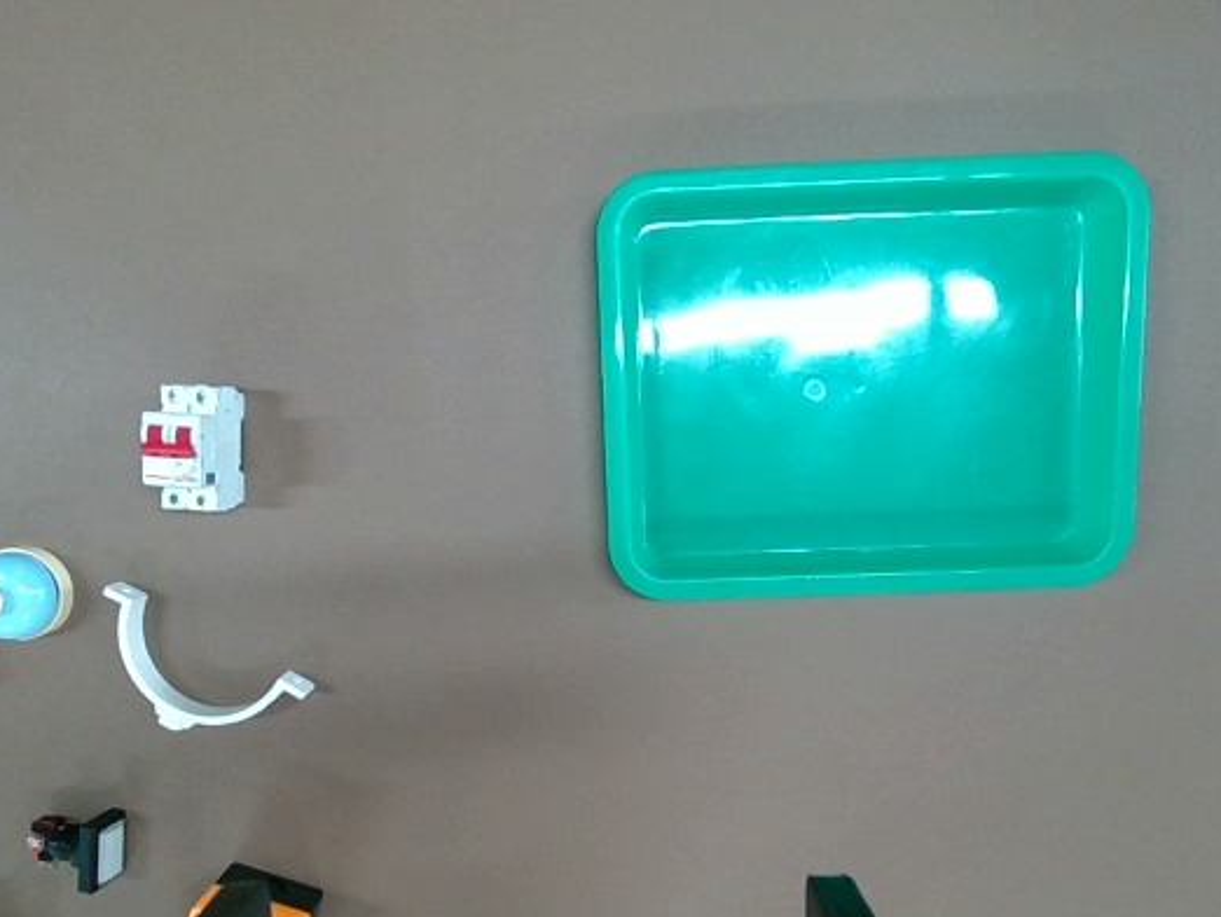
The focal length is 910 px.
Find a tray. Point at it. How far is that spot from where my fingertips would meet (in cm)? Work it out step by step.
Where the fingertips would meet: at (540, 894), depth ≈ 16.4 cm
Tray: at (871, 363), depth ≈ 57.9 cm
Ahead = object depth - fingertip depth = 57.9 - 16.4 = 41.5 cm
Right of the fingertips ≈ 18.5 cm
Down from the fingertips ≈ -18.9 cm
Total distance = √(ahead² + right² + down²) = √(41.5² + 18.5² + (-18.9)²) = 49.2 cm
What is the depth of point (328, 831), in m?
0.649
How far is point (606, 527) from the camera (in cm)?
60.4
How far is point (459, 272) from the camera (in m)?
0.580
